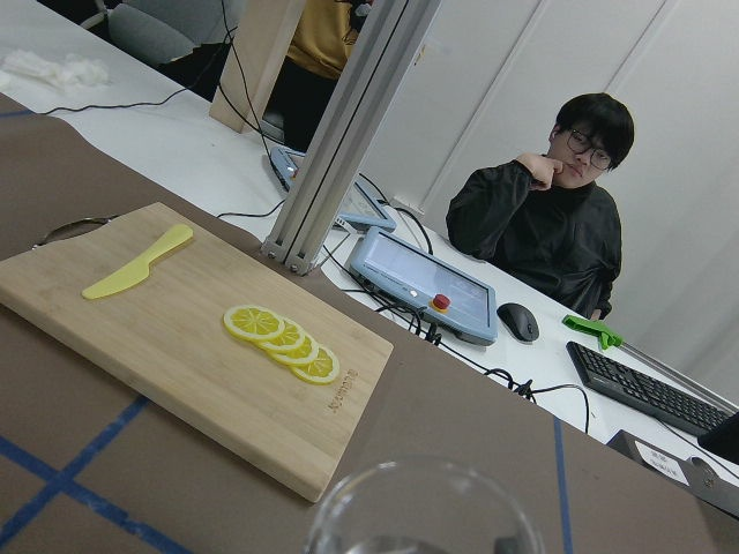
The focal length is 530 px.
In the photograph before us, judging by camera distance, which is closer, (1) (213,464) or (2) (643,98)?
(1) (213,464)

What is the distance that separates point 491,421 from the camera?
0.616m

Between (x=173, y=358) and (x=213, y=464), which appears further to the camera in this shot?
(x=173, y=358)

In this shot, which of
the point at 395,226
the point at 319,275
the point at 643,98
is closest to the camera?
the point at 319,275

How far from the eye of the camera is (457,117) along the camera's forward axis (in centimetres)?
241.1

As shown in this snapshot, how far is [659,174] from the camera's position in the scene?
2340mm

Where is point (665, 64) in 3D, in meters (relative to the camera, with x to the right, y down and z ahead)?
(1.203, -0.863, 2.172)

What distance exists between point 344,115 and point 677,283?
241.1 centimetres

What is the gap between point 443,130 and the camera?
244.8cm

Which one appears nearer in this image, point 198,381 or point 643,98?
point 198,381

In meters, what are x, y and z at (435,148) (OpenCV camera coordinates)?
(0.303, -0.592, 2.488)

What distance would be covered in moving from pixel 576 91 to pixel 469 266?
4.632 feet

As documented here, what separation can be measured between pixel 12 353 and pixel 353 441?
0.286 m

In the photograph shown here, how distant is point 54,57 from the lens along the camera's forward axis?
115.1 cm

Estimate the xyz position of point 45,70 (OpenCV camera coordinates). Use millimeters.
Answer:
(-633, -398, 1035)

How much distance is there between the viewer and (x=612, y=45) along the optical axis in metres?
2.182

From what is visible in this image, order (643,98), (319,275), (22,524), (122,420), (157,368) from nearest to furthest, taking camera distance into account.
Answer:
(22,524) → (122,420) → (157,368) → (319,275) → (643,98)

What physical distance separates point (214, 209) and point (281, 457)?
0.616m

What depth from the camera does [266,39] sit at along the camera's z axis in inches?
47.25

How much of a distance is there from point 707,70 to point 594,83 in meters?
0.432

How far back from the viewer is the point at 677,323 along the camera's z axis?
8.172 feet

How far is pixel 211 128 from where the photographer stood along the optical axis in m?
1.236
